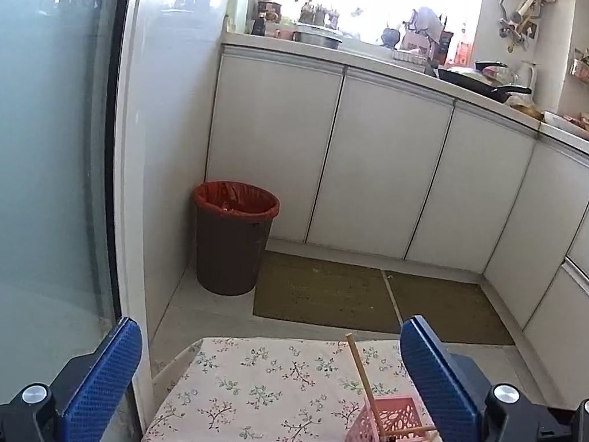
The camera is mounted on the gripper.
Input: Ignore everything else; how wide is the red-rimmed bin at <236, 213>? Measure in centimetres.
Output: 21.6 cm
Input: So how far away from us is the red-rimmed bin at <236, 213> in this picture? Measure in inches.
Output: 37.8 in
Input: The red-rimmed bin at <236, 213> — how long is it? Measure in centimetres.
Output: 36.9 cm
